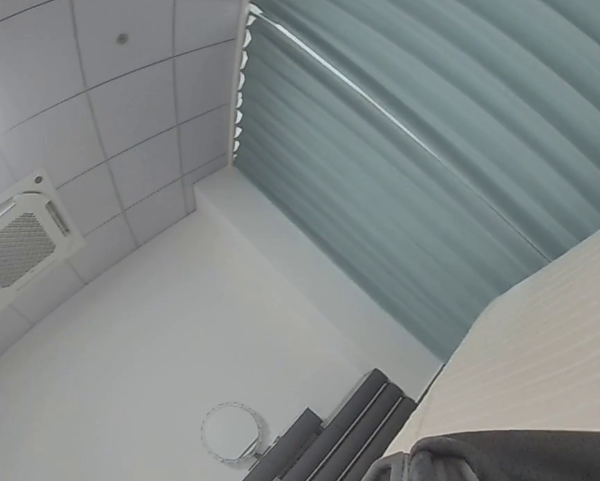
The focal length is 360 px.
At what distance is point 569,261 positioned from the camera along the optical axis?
1.146 meters

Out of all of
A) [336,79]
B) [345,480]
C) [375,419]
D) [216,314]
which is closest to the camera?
[336,79]

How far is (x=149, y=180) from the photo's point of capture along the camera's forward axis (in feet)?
9.996

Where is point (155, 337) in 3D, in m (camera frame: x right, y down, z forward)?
(-1.332, 0.839, 3.220)

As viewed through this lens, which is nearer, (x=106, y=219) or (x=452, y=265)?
(x=452, y=265)

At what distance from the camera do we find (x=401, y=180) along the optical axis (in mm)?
2206

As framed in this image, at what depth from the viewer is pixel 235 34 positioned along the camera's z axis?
8.303 feet

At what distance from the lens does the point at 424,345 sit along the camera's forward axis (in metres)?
3.002

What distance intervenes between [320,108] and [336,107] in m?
0.158

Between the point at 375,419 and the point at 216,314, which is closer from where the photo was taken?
the point at 375,419

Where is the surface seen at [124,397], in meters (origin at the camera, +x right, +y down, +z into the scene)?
(-1.587, 1.300, 2.953)

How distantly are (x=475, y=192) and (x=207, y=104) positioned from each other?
2.191 m

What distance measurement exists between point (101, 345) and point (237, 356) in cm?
125.8

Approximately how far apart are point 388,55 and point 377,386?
247.0 centimetres

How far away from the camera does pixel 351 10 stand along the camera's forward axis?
71.11 inches

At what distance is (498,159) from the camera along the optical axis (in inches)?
63.79

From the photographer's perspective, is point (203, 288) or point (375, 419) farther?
point (203, 288)

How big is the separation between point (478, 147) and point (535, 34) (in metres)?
0.636

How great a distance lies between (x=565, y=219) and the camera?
4.834 feet

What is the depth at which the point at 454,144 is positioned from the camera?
177.7 centimetres

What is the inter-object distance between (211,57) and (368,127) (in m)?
1.307

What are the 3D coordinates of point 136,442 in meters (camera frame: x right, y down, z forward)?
(-1.475, 1.634, 2.785)

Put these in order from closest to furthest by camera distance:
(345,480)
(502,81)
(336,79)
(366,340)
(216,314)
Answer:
1. (502,81)
2. (336,79)
3. (345,480)
4. (366,340)
5. (216,314)
